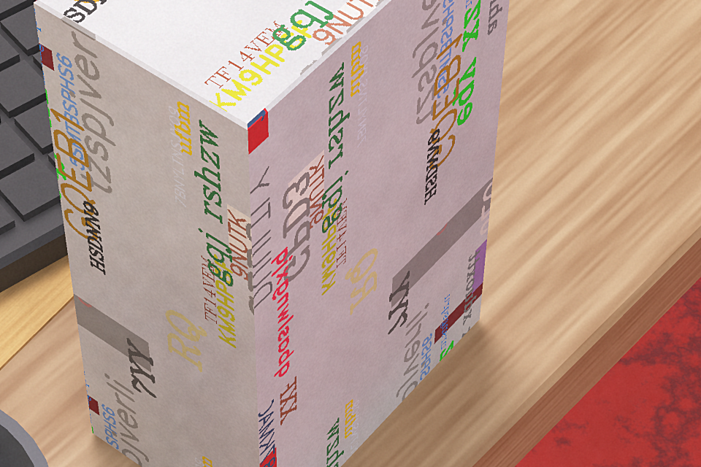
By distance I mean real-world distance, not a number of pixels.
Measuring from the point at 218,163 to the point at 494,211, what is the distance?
206 millimetres

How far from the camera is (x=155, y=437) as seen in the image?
1.950 ft

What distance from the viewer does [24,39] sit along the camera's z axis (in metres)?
0.695

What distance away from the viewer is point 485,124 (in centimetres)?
57.6

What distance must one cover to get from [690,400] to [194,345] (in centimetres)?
99.4

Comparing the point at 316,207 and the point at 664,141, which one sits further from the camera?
the point at 664,141

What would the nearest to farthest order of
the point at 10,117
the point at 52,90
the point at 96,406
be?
the point at 52,90
the point at 96,406
the point at 10,117

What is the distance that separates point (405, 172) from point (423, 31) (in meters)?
0.046

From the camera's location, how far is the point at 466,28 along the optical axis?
0.535 meters

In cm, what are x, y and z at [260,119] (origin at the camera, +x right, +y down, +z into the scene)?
(-1.9, -2.4, 46.9)

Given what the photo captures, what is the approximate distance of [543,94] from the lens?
70.7cm

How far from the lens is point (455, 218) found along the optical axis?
591 mm

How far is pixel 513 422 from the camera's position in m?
0.627

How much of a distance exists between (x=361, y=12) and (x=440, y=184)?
9.2 centimetres

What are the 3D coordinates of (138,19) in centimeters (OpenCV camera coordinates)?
(-4.7, -4.7, 48.6)

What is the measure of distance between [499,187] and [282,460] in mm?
144

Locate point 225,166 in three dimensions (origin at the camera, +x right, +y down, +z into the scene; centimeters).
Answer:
(-2.7, -1.5, 48.2)

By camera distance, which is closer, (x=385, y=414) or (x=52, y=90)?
(x=52, y=90)

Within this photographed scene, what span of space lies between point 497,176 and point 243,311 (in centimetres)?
18.4

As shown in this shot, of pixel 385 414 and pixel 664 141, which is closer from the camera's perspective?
pixel 385 414

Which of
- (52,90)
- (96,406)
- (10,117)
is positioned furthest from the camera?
(10,117)

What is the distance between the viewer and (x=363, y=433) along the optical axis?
2.018 feet

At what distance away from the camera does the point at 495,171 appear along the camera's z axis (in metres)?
0.686
